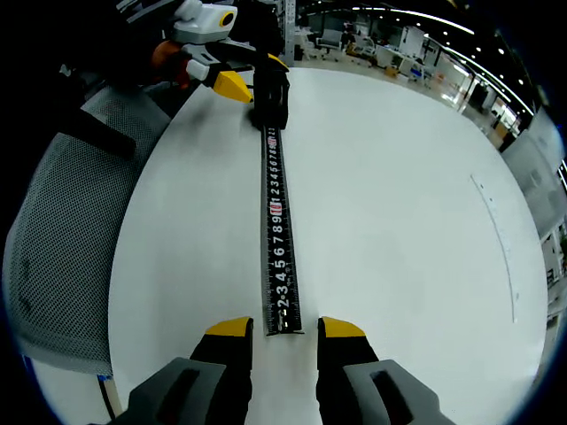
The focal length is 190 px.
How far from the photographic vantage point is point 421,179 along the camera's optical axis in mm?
201

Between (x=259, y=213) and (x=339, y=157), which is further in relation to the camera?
(x=339, y=157)

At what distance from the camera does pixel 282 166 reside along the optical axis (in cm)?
19.7

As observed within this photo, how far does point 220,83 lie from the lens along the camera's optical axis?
137mm

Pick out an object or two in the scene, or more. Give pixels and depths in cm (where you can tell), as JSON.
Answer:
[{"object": "case", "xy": [271, 93], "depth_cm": 20.4}, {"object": "grey mesh chair", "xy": [53, 238]}, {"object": "numbered blade", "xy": [278, 230], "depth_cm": 15.9}]

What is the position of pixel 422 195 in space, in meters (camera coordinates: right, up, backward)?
(0.172, 0.039, -0.189)

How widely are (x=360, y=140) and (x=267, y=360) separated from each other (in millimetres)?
276

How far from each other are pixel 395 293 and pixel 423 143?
0.889 feet

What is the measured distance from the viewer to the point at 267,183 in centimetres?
18.2

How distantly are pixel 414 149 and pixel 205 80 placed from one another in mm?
303

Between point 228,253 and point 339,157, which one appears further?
point 339,157

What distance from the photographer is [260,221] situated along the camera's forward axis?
6.73 inches

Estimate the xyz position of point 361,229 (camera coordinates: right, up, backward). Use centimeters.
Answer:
(7.2, -0.4, -16.8)

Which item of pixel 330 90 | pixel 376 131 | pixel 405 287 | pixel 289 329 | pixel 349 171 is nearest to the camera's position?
pixel 289 329

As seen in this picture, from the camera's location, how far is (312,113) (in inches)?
10.11

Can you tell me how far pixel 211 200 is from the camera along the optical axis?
182mm

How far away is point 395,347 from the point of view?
11.8cm

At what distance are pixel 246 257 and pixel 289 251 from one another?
3.7 centimetres
